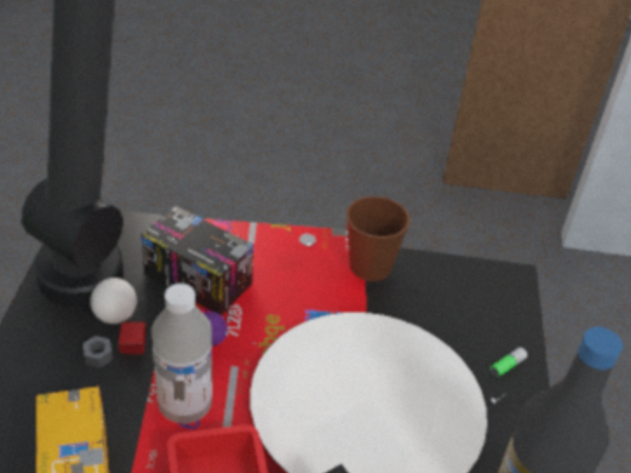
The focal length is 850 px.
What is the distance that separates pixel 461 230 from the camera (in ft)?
7.565

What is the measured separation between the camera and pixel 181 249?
1073 millimetres

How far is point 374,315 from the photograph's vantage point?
109.4cm

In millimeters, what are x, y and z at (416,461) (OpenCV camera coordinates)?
(109, 246, 951)

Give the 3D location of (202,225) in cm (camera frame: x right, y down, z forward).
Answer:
(-14.8, -1.5, 111.0)

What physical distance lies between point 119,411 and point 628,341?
56.74 inches

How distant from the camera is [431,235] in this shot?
7.486 ft

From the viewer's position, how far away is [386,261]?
3.724ft

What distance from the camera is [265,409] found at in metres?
0.977

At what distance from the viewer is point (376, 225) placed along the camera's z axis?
117.5 centimetres

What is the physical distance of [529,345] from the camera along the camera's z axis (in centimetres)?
110.1

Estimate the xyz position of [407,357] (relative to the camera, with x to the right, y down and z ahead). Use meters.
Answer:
(0.112, 0.147, 1.058)

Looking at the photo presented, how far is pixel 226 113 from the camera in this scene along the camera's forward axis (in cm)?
263.4
